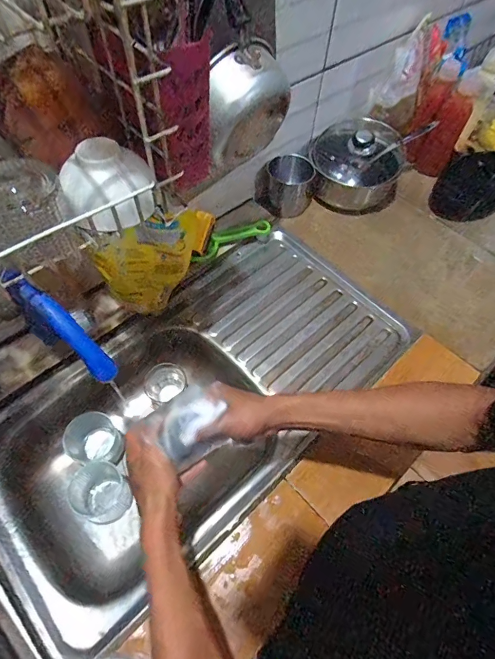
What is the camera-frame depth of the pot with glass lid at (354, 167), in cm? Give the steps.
Opposite edges: (309, 156), (406, 156)
Actual size across the line of sight ≈ 23.1 cm
Size in the image = 406 − 309 = 97 px
Focal length ≈ 380 px
Distance = focal length × actual size / size in the image = 380 × 23.1 / 97 = 90.5 cm
